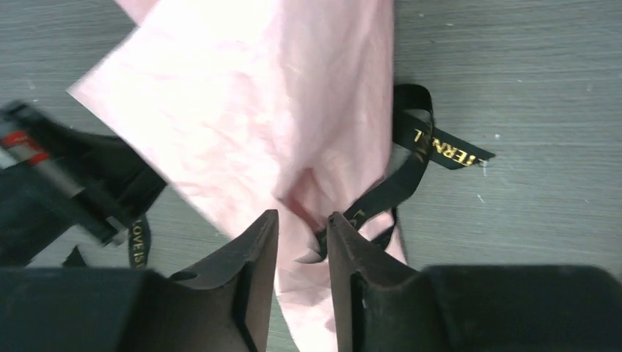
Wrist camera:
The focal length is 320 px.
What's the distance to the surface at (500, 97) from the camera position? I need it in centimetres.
The surface at (500, 97) sits about 23.3 centimetres away.
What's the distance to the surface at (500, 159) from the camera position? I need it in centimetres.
The surface at (500, 159) sits about 24.5 centimetres away.
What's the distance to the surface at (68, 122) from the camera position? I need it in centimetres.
The surface at (68, 122) sits about 35.9 centimetres away.
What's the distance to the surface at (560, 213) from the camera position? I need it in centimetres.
The surface at (560, 213) sits about 24.3 centimetres away.
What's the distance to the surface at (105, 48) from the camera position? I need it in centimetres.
The surface at (105, 48) sits about 31.7 centimetres away.
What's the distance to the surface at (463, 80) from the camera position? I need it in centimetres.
The surface at (463, 80) sits about 23.7 centimetres away.
